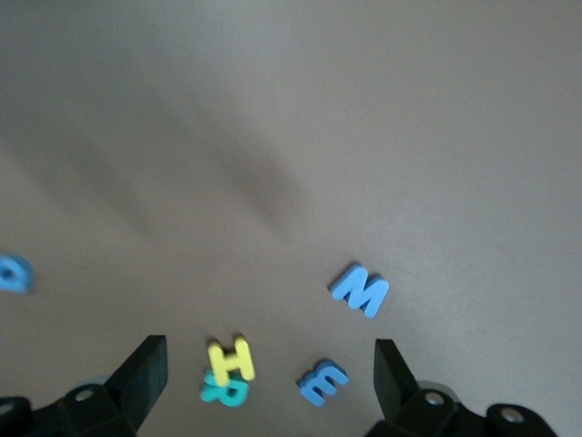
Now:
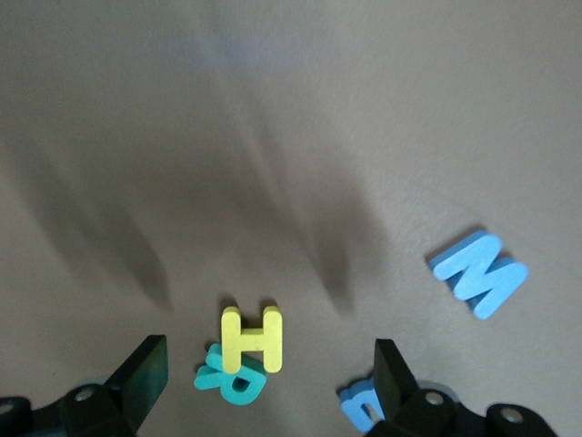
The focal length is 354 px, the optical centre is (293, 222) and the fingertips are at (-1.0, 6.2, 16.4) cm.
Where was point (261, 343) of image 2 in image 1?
[237, 362]
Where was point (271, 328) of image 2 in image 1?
[241, 351]
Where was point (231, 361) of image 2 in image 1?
[221, 378]
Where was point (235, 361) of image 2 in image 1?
[224, 377]
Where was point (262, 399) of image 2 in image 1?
[248, 399]
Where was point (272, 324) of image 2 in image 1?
[241, 348]
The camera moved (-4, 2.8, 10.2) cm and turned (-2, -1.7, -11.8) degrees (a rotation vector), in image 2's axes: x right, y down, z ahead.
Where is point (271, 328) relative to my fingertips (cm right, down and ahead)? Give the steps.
Same point in image 1: (241, 351)
Lens distortion: too large to triangulate
Estimated depth ≈ 17.3 cm
Right of the camera = (x − centre x) × depth / focal length = (271 − 293) × 17.3 / 354 = -1.1 cm
Down from the camera = (y − centre y) × depth / focal length = (328 − 222) × 17.3 / 354 = 5.2 cm
Offset = (right, down, depth) − fingertips = (-1.1, 5.2, 17.3) − (-1.0, 6.2, 16.4) = (-0.1, -1.0, 0.9) cm
Would the fingertips close on that exact spot? maybe
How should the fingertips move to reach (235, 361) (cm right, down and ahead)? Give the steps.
Same point in image 1: (224, 377)
Lens distortion: small, but there's too little parallax to triangulate reliably
Estimated depth ≈ 17.8 cm
Right of the camera = (x − centre x) × depth / focal length = (235 − 293) × 17.8 / 354 = -2.9 cm
Down from the camera = (y − centre y) × depth / focal length = (361 − 222) × 17.8 / 354 = 7.0 cm
Offset = (right, down, depth) − fingertips = (-2.9, 7.0, 17.8) − (-1.0, 6.2, 16.4) = (-1.9, 0.8, 1.4) cm
Would the fingertips close on that exact spot? maybe
